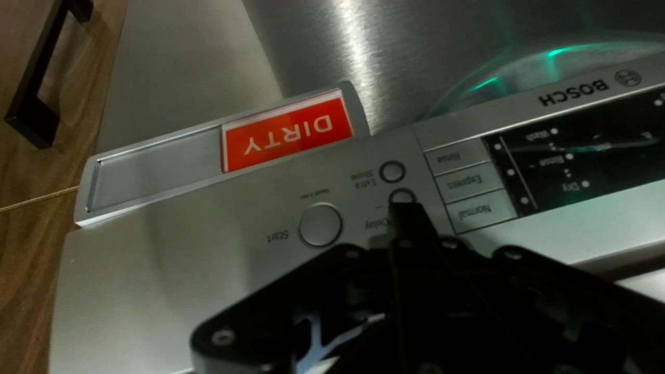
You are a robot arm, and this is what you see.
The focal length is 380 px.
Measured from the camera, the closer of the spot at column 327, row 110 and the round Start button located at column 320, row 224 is the round Start button located at column 320, row 224.
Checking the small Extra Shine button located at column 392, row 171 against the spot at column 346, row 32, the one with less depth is the small Extra Shine button located at column 392, row 171.
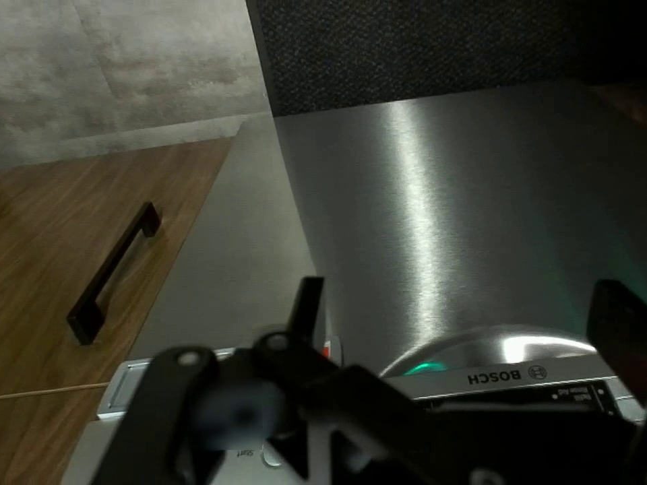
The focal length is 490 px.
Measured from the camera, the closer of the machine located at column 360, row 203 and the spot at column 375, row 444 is the spot at column 375, row 444.
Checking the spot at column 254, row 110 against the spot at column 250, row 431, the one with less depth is the spot at column 250, row 431.
